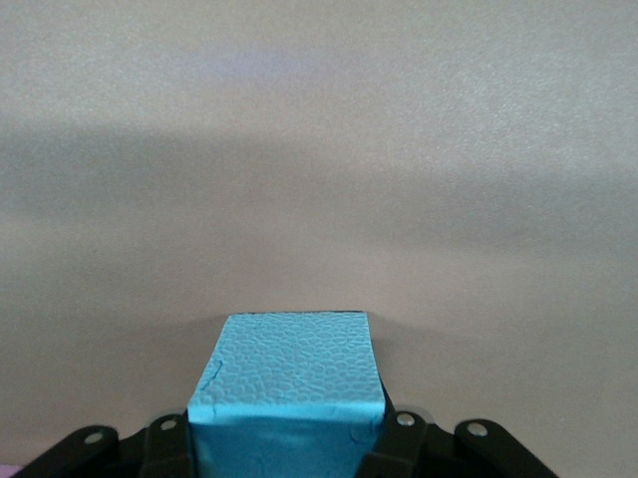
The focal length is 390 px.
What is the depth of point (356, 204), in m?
0.156
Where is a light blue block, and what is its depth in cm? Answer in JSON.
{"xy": [286, 403], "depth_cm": 11.0}
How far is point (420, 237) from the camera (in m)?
0.160
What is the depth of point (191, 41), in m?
0.141
